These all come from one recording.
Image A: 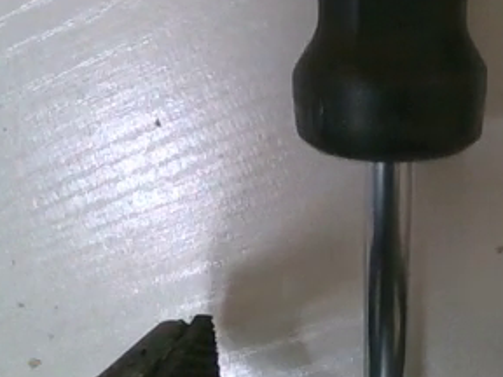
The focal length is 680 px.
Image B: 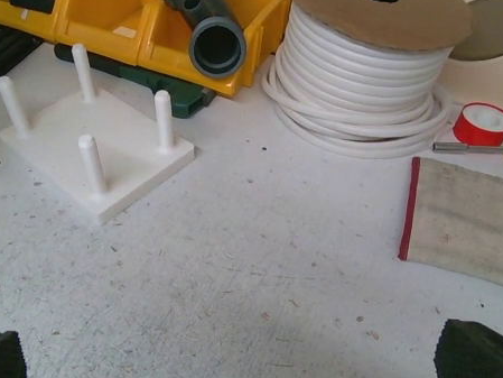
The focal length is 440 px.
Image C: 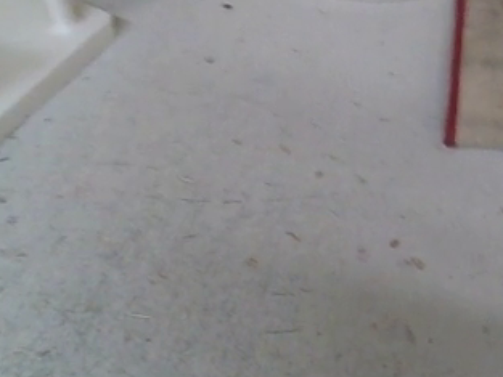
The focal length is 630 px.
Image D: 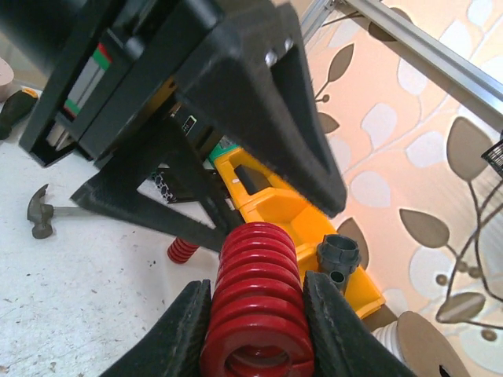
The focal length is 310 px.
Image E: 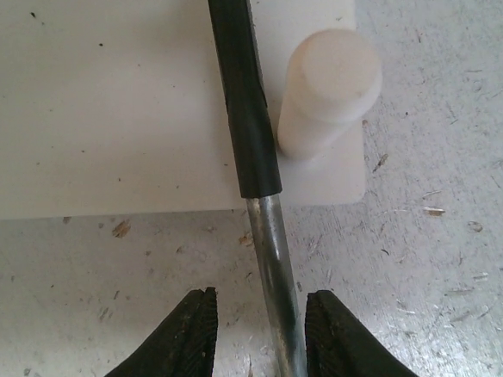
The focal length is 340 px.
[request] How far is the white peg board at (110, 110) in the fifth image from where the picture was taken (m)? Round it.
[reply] I'd say 0.11 m.
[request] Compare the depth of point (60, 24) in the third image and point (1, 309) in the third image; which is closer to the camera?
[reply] Point (1, 309) in the third image is the nearer one.
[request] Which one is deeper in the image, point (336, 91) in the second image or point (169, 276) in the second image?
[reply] Point (336, 91) in the second image lies farther out.
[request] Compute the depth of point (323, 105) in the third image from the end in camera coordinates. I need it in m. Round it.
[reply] The camera is 0.35 m from point (323, 105) in the third image from the end.
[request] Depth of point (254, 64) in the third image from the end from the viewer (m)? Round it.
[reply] Close to 0.36 m.
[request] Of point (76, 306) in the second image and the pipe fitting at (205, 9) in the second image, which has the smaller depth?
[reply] Point (76, 306) in the second image is nearer.
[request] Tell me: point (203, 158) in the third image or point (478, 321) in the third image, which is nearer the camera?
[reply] Point (478, 321) in the third image is nearer the lens.
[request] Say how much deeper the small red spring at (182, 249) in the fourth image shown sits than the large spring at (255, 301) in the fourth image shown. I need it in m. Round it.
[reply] Roughly 0.30 m.
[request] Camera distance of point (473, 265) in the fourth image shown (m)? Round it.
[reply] Depth: 0.45 m.
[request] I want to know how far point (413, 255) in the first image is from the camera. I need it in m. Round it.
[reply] Maybe 0.09 m.
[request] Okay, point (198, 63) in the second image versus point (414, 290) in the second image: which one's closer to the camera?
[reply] Point (414, 290) in the second image is closest.
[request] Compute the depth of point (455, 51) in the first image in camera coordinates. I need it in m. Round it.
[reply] The camera is 0.07 m from point (455, 51) in the first image.
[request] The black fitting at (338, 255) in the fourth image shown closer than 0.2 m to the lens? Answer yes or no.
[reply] no
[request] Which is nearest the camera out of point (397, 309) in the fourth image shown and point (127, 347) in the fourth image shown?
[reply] Point (127, 347) in the fourth image shown is closest.
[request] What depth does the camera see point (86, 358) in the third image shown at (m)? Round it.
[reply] Its depth is about 0.27 m.
